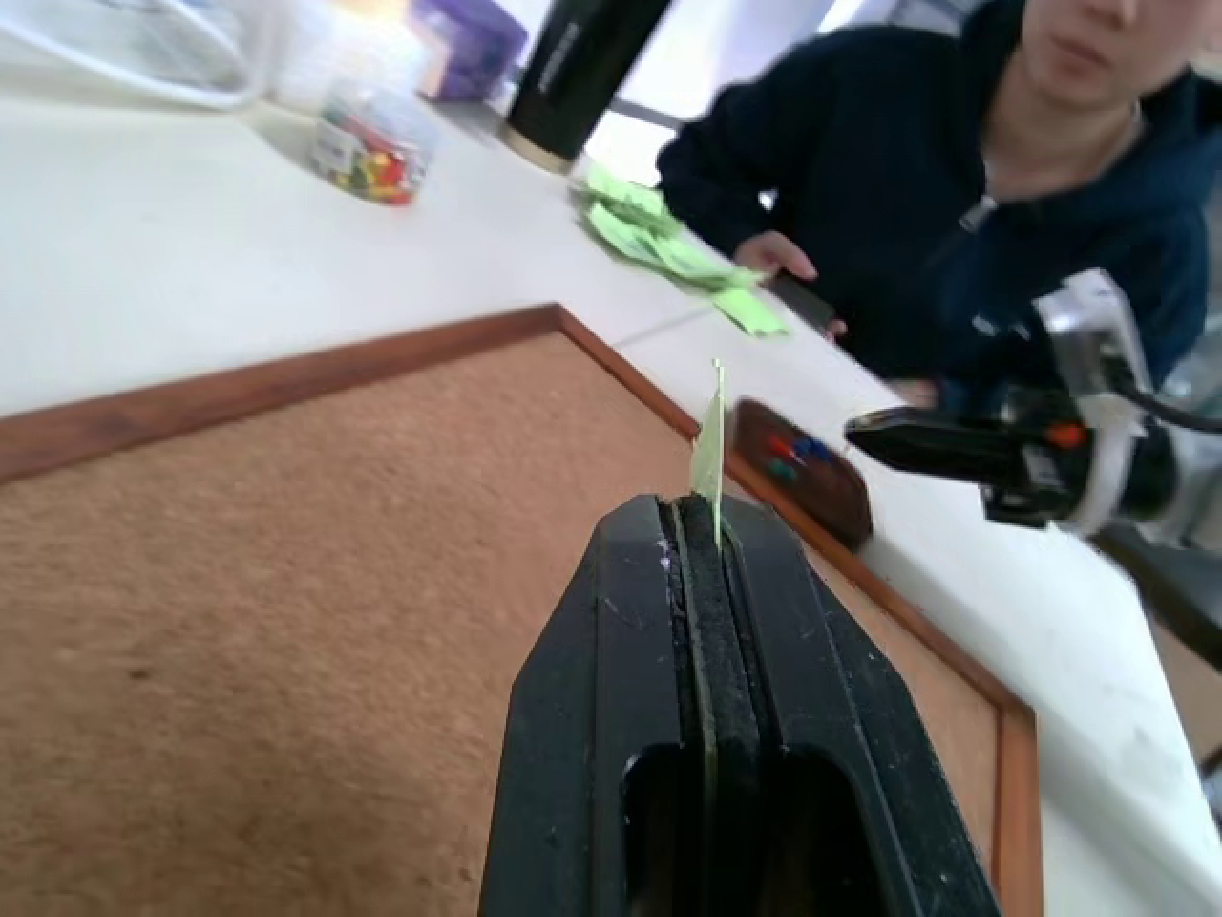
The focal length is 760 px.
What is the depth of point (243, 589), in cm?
17.9
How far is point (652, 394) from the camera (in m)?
0.377
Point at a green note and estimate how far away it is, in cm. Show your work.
Position in the image: (739, 306)
Edges: (722, 291), (776, 334)
Size in the image = √((776 - 722)² + (334 - 291)²) = 69 px
Physical size ≈ 5.8 cm
Depth = focal length × physical size / size in the image = 760 × 5.8 / 69 = 63.9 cm
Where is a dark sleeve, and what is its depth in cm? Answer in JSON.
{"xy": [749, 148], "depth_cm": 84.4}
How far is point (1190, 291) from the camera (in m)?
0.773
